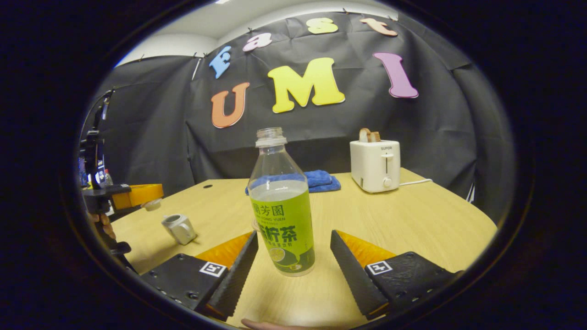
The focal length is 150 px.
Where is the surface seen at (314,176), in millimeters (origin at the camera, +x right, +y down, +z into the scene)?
(70, 33, 535)

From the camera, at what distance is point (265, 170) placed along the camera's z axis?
130 mm

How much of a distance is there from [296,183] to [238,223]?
0.27 meters

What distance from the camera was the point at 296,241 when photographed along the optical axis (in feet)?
0.44

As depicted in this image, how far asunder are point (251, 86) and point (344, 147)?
65.2cm

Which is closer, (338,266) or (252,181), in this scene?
(252,181)

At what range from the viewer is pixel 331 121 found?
1.964ft

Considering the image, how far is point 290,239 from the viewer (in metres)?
0.13

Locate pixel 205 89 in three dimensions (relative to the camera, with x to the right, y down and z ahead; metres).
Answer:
(-0.715, -0.713, 0.840)

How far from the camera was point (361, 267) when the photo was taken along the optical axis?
0.224 feet

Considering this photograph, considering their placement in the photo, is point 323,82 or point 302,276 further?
point 323,82

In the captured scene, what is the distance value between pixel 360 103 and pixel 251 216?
2.049ft

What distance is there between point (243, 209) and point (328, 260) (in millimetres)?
300

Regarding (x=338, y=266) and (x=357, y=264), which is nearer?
(x=357, y=264)

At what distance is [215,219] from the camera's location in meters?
0.33

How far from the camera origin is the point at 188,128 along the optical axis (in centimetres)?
90.6

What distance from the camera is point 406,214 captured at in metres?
0.24
